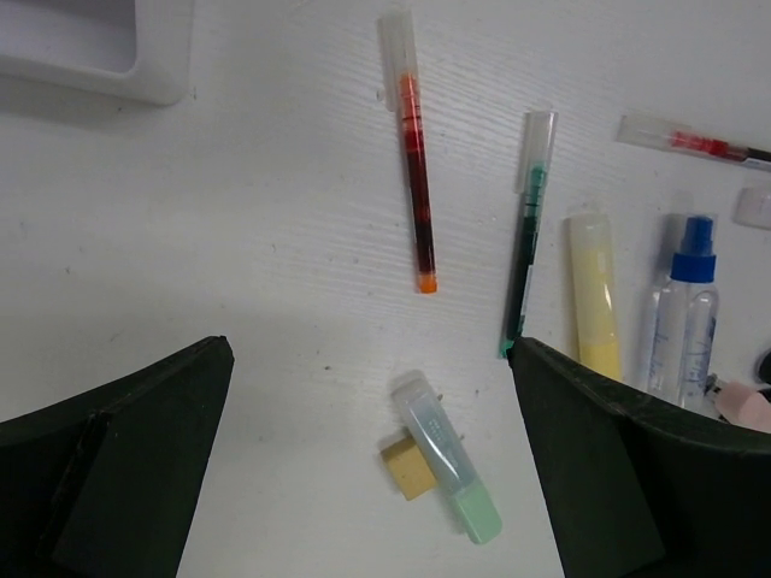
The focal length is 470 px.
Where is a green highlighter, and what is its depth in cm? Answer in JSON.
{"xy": [424, 416], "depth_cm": 27.7}
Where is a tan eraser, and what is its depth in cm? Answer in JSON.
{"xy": [405, 463], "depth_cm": 27.8}
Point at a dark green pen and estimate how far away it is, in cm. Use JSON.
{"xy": [539, 123], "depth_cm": 25.6}
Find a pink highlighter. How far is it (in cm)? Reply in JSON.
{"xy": [740, 403], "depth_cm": 28.8}
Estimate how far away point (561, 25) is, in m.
0.246
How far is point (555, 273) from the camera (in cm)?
28.0
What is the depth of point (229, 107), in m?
0.223
